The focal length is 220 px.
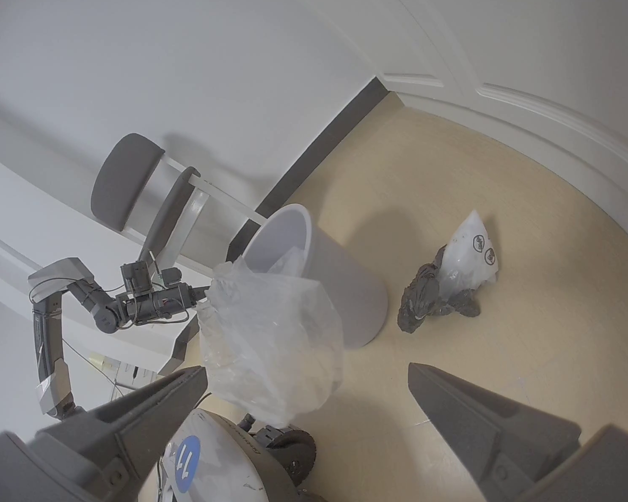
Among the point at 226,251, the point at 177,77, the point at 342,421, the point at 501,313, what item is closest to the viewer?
the point at 501,313

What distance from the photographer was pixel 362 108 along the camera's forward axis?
0.839 meters

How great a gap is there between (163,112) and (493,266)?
1.162 metres

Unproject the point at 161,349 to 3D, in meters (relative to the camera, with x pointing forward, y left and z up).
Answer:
(1.423, 1.236, -0.792)

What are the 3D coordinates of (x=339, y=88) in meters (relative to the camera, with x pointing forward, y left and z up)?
(0.779, -0.110, 0.670)

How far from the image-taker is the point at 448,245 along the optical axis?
0.981 ft

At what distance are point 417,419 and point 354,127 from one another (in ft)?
3.351

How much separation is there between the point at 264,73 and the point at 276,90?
0.274ft

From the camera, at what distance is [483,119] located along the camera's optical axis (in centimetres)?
34.3

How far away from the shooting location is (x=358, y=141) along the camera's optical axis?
81.0 centimetres

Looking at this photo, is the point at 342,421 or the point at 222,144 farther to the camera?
the point at 222,144

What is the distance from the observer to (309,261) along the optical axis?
0.259 meters

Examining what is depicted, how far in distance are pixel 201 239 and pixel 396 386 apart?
108.7cm

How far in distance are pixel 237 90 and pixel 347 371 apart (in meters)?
1.008

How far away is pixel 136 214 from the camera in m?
0.806

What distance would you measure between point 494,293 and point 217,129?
104.4 cm

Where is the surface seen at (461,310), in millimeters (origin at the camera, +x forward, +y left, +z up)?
(289, -226, -88)

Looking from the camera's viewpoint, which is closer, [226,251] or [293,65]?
[293,65]

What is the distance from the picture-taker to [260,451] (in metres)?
0.231

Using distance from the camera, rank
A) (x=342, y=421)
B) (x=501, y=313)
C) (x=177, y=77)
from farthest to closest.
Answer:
(x=177, y=77)
(x=342, y=421)
(x=501, y=313)

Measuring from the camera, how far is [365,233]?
0.550 m

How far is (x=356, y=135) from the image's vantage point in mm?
844

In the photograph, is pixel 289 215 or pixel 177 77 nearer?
pixel 289 215
